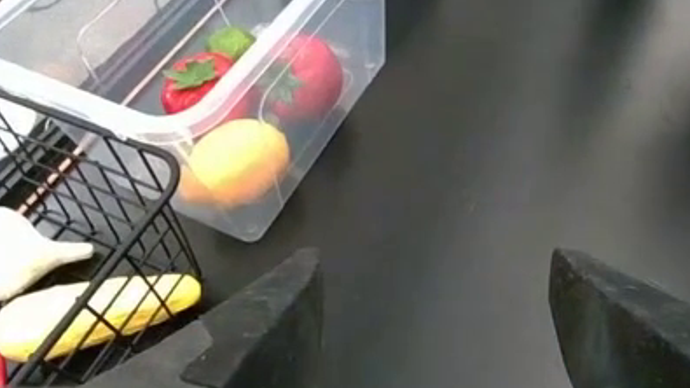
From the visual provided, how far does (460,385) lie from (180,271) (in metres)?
0.205

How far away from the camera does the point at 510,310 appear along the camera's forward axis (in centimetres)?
35.2

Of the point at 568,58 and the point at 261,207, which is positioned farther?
the point at 568,58

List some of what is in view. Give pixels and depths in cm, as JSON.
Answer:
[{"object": "tomato", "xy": [304, 70], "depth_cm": 36.9}, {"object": "orange fruit", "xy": [234, 165], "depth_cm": 34.5}]

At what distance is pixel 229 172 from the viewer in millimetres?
345

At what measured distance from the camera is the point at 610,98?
1.428ft

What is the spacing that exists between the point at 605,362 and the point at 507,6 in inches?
19.38

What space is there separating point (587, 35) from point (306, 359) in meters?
0.473

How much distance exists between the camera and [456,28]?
0.508 m

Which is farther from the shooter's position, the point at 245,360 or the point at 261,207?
the point at 261,207

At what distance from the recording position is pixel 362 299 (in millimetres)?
373

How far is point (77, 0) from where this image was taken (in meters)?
0.395

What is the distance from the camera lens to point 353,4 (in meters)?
0.395

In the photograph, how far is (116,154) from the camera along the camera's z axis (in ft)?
1.075

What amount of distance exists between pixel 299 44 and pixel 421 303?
180 mm

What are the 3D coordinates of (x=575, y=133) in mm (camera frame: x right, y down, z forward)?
(178, -46, 422)

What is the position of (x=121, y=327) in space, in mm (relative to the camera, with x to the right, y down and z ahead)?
(-134, 80, 355)

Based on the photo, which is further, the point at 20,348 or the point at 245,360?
the point at 20,348
